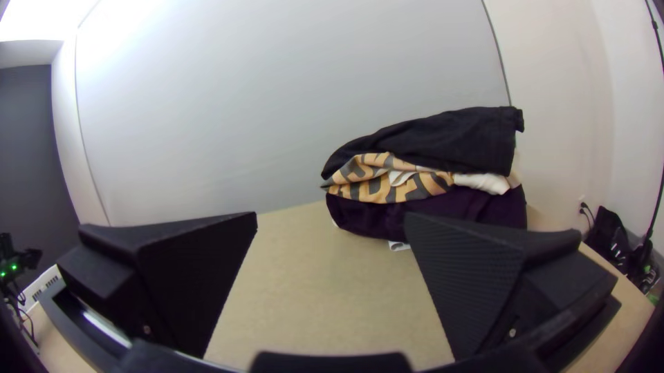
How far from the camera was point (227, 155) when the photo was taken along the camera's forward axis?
691 millimetres

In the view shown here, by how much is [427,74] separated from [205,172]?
754 mm

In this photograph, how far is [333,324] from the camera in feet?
0.686

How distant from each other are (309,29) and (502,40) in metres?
0.623

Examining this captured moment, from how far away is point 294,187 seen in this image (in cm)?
70.0

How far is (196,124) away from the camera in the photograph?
2.211ft

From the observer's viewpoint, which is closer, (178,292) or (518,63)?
(178,292)

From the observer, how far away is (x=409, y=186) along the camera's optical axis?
0.317 metres

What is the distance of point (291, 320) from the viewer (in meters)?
0.225

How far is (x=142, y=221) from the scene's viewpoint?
780mm

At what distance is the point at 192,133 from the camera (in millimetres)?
681

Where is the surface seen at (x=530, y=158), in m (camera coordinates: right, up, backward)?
(0.709, -0.001, -0.634)

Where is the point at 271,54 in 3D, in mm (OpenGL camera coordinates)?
(-174, 298, -618)

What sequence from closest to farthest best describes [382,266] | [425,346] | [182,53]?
1. [425,346]
2. [382,266]
3. [182,53]

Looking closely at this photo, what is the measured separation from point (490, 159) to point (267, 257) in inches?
14.54

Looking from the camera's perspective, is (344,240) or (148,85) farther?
(148,85)

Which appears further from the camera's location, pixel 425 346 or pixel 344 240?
pixel 344 240

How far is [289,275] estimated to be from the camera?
0.313m

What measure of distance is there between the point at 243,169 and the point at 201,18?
52.7cm

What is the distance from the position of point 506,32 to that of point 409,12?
0.356 meters

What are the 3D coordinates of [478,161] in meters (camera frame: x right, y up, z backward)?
(0.169, -0.004, -0.239)

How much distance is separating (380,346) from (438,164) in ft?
0.720

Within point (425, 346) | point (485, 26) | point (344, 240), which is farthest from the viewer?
point (485, 26)
